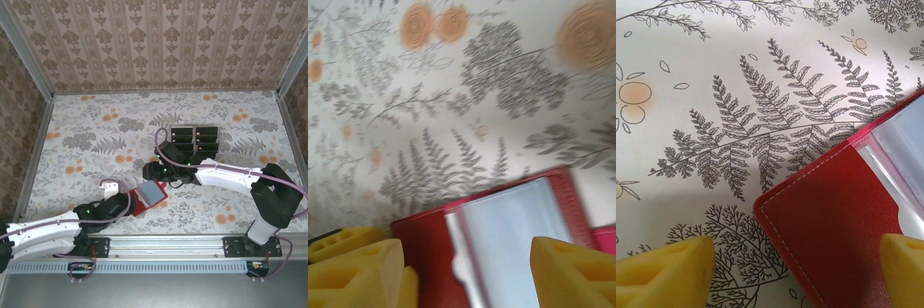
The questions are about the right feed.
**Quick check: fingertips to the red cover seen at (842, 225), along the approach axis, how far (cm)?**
1.5 cm.

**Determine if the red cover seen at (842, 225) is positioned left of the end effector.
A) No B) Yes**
A) No

